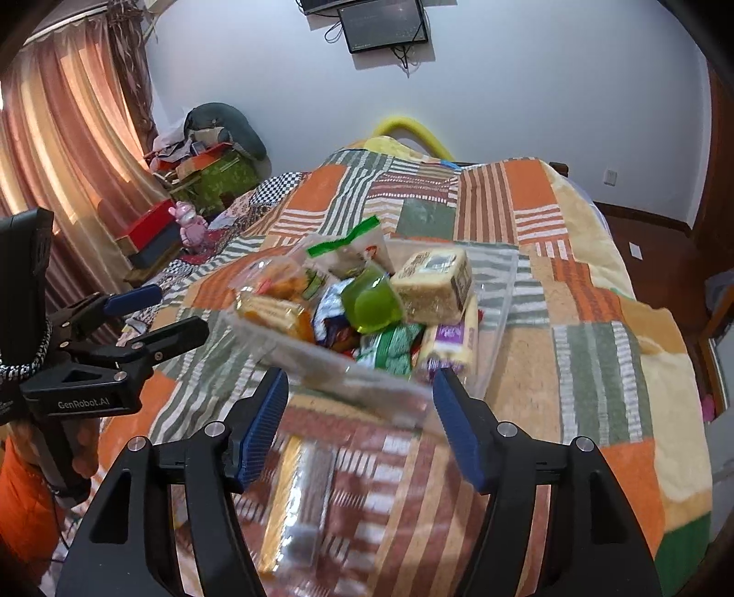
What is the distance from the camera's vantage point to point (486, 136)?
1.20m

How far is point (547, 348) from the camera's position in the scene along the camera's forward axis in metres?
0.22

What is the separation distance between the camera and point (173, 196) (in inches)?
56.63

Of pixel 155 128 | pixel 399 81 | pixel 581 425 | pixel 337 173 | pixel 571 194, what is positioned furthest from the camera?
pixel 155 128

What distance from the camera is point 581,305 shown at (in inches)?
9.08

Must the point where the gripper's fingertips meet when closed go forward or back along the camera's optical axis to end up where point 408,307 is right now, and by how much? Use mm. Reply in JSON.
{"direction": "forward", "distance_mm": 89}

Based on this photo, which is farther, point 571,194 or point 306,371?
point 571,194

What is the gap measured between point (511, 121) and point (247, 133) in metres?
1.51

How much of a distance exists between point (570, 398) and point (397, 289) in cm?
18.0

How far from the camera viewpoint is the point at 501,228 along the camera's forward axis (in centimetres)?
47.5

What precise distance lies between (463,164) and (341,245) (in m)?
0.75

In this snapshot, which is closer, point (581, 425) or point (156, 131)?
point (581, 425)

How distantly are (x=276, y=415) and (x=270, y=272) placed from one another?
0.22m

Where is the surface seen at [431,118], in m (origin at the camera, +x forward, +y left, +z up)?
(1.220, -0.381, 0.982)

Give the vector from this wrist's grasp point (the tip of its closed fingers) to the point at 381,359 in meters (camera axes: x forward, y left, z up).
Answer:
(0.081, -0.016, -0.004)

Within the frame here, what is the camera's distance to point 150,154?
136.3cm

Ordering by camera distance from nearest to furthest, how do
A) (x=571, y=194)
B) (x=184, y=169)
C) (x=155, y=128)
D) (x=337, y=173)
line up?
(x=571, y=194), (x=337, y=173), (x=184, y=169), (x=155, y=128)

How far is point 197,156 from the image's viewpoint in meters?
1.26

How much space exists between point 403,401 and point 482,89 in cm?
152.6

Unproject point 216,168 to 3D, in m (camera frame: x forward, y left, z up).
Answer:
(1.371, 0.831, 0.799)

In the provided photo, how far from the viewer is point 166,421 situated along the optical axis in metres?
0.27

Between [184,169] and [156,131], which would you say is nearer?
[184,169]

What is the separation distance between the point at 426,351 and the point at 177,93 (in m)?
2.35

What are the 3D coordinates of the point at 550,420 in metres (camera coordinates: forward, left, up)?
(0.179, -0.157, -0.094)

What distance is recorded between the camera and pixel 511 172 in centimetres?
54.2

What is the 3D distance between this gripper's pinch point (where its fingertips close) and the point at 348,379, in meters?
0.10

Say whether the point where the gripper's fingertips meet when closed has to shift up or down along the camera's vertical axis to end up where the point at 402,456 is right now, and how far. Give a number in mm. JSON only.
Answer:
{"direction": "down", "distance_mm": 79}
